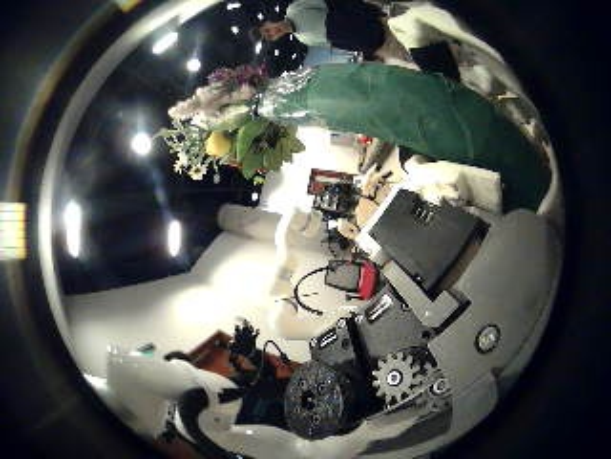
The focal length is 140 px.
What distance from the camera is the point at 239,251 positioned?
9.238ft

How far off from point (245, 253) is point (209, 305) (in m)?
1.21

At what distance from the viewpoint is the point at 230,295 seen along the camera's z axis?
201.1cm

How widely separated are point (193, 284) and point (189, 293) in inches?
8.56

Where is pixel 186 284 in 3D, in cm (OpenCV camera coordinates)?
(-195.9, 99.1, 199.8)

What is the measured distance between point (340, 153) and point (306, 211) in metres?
4.58

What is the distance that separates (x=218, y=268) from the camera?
2.43m

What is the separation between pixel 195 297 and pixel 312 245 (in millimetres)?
2313

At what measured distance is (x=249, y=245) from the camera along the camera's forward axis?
295.0cm

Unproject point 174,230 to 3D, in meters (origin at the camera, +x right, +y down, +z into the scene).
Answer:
(-2.026, 0.068, 1.897)

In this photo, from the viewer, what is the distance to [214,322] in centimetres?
155.4

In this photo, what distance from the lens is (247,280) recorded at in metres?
2.29

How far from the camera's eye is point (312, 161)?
443.4 centimetres

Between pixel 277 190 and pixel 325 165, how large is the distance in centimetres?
169.4

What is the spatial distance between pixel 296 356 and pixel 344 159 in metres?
4.91

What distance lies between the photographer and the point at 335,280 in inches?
80.55

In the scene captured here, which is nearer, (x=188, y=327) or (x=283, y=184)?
(x=188, y=327)

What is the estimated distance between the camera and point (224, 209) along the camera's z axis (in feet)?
10.06

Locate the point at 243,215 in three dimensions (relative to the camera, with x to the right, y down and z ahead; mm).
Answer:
(-1179, -230, 2922)

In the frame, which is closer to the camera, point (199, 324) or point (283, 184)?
point (199, 324)
